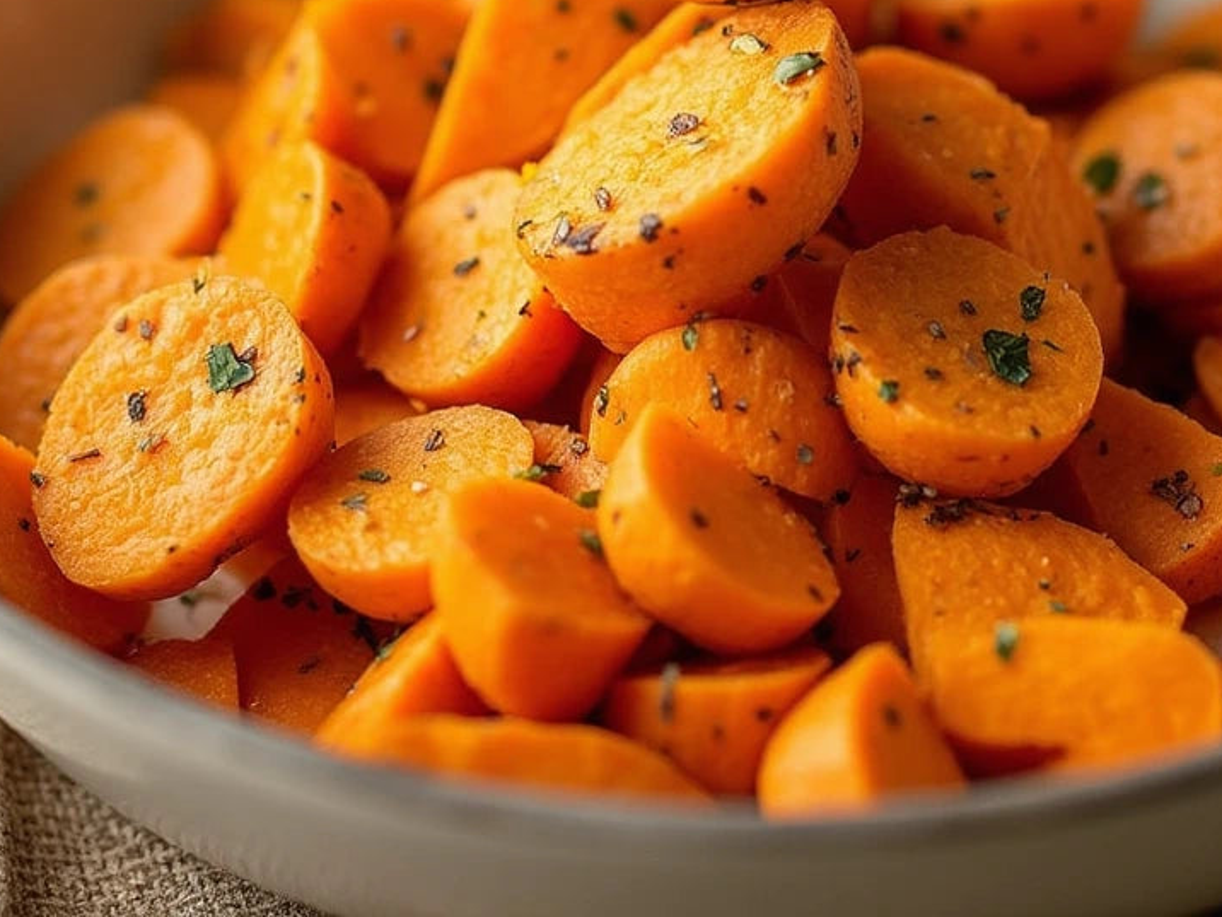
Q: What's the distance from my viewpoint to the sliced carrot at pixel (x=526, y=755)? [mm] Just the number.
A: 407
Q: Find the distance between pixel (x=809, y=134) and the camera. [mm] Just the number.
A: 444
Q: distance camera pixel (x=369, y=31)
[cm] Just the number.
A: 53.8
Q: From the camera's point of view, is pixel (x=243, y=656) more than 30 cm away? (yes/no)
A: yes
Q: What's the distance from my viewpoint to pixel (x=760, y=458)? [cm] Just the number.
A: 44.7
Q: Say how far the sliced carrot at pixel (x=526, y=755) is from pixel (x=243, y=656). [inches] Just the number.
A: 2.8
